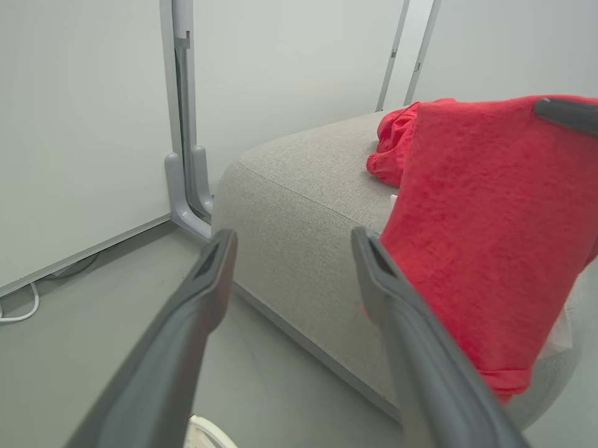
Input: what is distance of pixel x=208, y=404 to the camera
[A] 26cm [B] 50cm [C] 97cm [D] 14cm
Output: B
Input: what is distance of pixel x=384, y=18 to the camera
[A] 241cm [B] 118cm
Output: B
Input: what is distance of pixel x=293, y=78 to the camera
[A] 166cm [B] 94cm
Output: B
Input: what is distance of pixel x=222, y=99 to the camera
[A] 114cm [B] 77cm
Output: B
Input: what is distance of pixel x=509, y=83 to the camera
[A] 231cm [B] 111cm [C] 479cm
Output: B
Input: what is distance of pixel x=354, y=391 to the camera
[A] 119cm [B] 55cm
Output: B
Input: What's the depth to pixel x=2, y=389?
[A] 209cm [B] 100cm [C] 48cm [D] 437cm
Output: C
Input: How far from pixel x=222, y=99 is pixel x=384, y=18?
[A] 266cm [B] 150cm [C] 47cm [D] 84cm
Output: D
